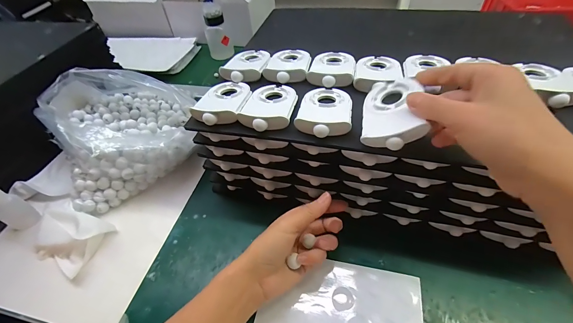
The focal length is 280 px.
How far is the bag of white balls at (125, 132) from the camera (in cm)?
45.2
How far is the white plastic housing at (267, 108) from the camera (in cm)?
32.8
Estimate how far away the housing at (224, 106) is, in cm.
34.2
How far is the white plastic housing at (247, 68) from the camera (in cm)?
39.5
